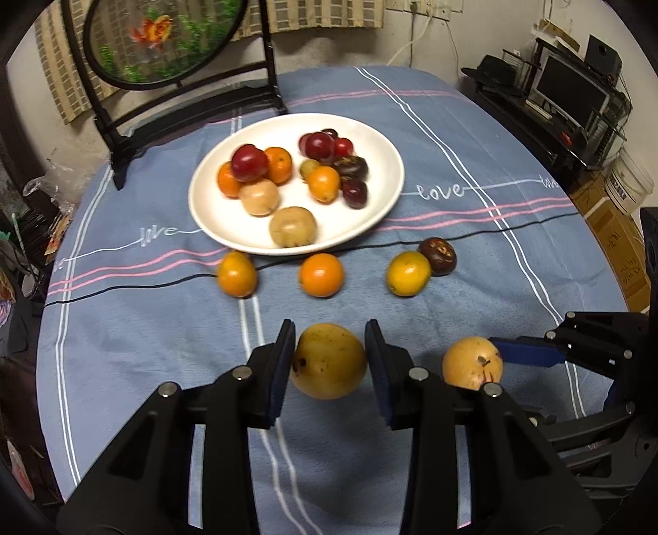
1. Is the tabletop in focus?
Yes, fairly sharp
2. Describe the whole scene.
A black gripper reaches over a table covered with a blue striped cloth, with a round yellowish fruit between its jaws. A white plate holds small orange, dark red and tan fruits, and more fruits lie on the cloth. Behind the table are a monitor on a dark stand, a cardboard box and a pale wall.
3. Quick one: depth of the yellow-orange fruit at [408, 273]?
20.3 centimetres
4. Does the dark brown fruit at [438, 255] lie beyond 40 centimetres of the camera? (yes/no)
no
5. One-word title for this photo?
Fruit
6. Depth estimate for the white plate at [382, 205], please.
24.7 centimetres
